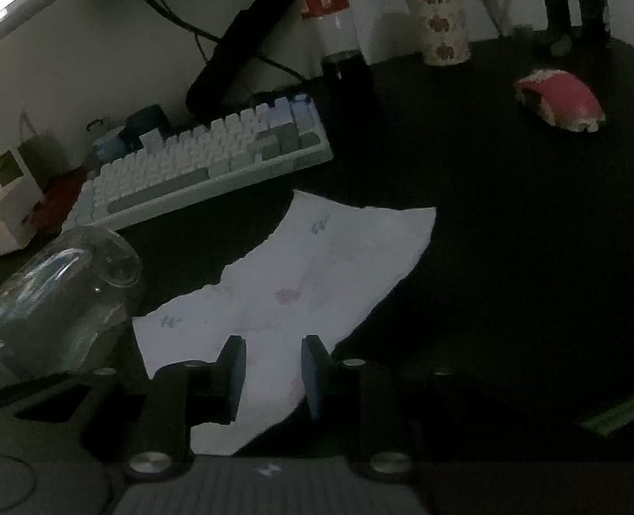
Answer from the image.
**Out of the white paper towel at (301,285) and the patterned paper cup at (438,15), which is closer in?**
the white paper towel

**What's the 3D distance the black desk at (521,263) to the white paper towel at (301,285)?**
13.2 cm

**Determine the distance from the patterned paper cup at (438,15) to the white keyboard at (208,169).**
33.7 cm

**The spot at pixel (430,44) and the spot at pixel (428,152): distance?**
22.9 cm

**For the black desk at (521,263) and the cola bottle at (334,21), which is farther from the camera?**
the cola bottle

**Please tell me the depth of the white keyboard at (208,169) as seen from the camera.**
37.8 cm

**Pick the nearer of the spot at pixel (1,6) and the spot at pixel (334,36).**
the spot at pixel (1,6)

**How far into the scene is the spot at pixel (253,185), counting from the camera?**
37.6 cm

